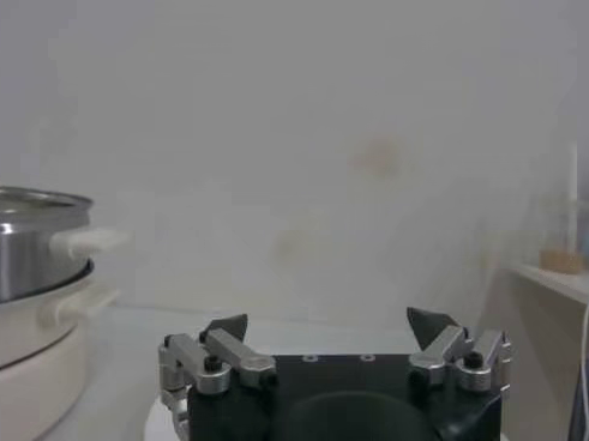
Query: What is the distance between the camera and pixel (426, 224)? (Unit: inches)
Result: 29
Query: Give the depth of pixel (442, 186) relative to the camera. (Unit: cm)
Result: 73
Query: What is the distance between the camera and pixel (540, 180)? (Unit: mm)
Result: 737
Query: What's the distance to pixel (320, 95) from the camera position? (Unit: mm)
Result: 710
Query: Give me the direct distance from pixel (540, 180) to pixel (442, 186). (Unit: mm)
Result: 196
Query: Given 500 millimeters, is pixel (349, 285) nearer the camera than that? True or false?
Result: false
